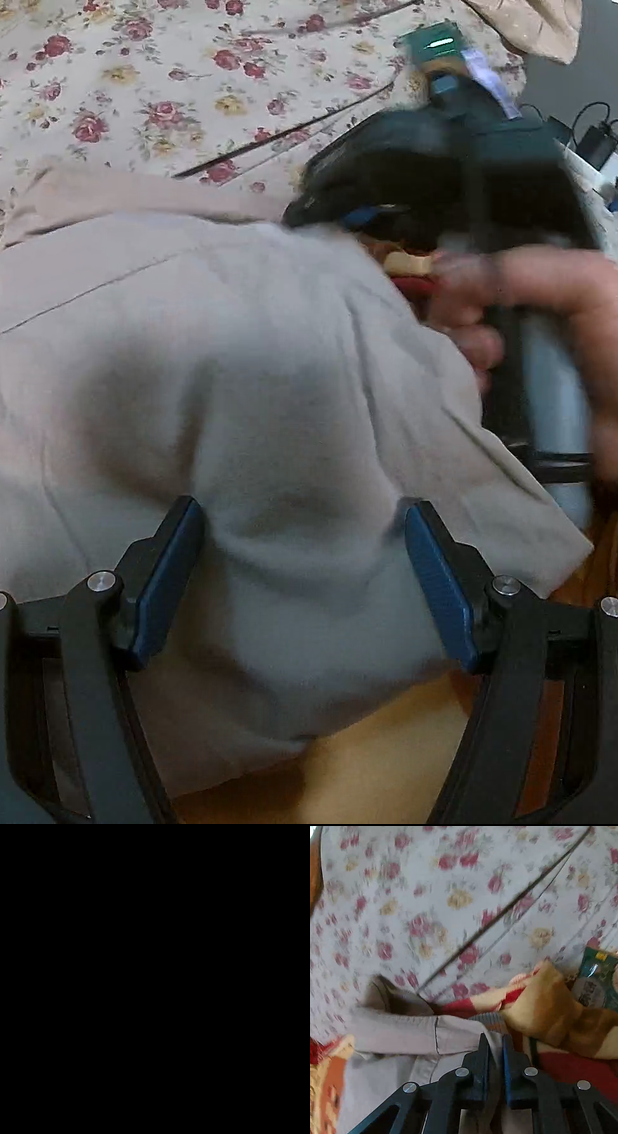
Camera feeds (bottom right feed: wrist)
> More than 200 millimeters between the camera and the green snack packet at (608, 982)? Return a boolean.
false
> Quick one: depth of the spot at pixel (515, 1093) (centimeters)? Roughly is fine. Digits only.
6
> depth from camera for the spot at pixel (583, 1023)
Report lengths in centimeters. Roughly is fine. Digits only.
11
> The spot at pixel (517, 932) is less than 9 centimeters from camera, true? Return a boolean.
false
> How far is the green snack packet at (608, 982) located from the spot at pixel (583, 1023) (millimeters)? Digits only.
47
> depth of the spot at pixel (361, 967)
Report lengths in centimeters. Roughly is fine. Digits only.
24
